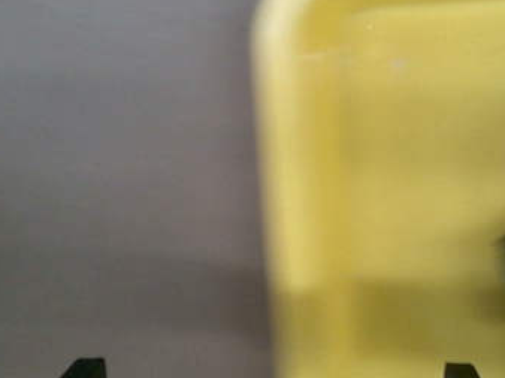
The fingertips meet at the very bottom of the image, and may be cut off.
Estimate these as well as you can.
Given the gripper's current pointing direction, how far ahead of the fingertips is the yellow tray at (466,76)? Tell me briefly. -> Roughly 6.6 centimeters ahead of the tips.
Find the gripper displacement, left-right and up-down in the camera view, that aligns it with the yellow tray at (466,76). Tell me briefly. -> Go 6.8 centimeters right and 8.6 centimeters up.
